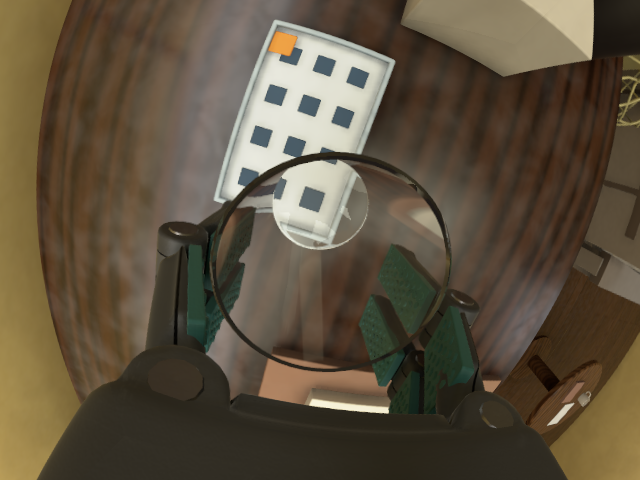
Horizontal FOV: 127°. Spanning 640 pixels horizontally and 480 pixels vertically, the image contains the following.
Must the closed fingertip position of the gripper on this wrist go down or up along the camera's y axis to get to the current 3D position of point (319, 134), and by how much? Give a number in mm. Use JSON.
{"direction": "up", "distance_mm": 110}

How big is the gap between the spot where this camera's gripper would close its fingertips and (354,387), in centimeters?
25.9

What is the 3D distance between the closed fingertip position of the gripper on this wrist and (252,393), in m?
0.298

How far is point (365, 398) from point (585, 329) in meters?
2.870

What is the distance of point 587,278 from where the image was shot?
5.179ft

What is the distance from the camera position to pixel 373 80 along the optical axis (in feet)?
0.718

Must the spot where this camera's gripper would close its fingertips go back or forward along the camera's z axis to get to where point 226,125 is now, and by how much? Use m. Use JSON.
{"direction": "forward", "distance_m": 0.107}

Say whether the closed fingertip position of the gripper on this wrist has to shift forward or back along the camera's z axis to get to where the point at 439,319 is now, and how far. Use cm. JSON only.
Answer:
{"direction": "back", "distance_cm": 3.6}

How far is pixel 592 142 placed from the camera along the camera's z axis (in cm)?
24.2

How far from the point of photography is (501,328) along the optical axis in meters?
0.326

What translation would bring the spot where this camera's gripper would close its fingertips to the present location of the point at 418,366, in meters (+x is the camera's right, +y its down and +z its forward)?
(0.041, 0.027, -0.029)

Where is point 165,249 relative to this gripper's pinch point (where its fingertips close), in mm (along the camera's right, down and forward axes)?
(-40, -18, -54)

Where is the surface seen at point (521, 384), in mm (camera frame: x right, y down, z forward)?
(1800, 1290, 1917)

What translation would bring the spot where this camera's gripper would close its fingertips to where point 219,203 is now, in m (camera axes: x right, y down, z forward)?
(-0.090, -0.055, 0.131)

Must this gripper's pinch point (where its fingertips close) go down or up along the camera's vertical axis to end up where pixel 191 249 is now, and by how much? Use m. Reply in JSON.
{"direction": "up", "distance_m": 0.018}

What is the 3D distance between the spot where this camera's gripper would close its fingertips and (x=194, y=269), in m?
0.070

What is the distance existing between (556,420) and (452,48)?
8.139 ft

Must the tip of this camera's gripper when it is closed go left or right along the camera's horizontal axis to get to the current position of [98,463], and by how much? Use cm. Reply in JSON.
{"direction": "left", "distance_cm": 1.8}

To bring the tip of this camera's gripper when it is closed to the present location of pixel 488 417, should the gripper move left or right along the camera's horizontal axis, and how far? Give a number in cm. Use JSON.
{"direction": "right", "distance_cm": 3.5}

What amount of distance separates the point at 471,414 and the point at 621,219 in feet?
4.042
